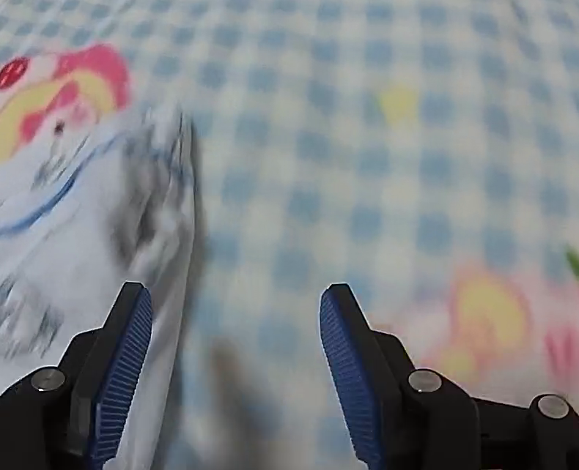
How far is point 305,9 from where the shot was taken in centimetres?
21.7

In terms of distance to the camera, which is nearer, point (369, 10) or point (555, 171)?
point (555, 171)

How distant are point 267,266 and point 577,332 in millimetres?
120

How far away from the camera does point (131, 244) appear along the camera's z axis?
168mm

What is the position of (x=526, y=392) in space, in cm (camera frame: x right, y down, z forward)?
(8.3, 5.6, 13.5)

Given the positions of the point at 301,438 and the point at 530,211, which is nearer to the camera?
the point at 301,438

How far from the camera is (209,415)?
0.468 feet

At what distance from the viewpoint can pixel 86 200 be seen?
6.94 inches

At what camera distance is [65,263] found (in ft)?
0.548

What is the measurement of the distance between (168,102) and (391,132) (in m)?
0.104

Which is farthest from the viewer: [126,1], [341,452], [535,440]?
[126,1]

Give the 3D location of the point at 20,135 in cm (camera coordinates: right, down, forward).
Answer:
(-14.2, -5.0, 20.5)

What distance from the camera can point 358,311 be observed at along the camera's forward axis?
0.108 metres

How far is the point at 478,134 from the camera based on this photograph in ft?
0.585

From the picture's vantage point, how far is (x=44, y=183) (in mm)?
186

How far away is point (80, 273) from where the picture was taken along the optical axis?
16.4 centimetres

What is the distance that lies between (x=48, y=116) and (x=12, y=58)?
3.21 inches

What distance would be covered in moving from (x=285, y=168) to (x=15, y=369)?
13.7 cm

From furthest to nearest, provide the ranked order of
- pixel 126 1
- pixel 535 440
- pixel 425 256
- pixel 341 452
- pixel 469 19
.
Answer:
pixel 126 1, pixel 469 19, pixel 425 256, pixel 341 452, pixel 535 440

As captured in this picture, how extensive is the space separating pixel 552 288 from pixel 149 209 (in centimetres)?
16.0

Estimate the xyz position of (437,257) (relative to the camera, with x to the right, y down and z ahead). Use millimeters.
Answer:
(54, 9, 160)

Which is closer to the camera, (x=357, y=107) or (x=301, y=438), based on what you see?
(x=301, y=438)

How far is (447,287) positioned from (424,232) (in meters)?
0.023
